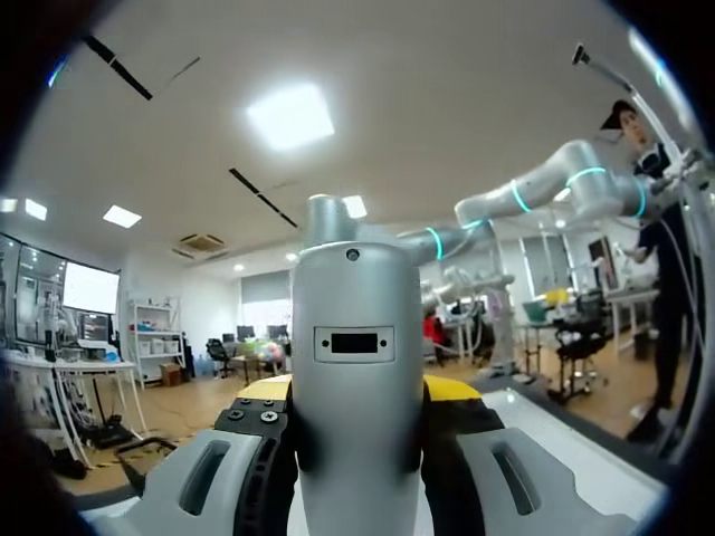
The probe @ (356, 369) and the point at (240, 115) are 7.2 ft apart.
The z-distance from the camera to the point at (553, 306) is 11.0 ft.
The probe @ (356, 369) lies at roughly 0.2 ft from the camera.
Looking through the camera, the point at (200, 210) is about 8.6 ft away.
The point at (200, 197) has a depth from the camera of 7.7 ft.
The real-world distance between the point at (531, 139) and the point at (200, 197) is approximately 13.3 ft.
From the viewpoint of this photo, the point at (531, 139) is 6.1 ft away.
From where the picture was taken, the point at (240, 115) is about 4.7 ft away.
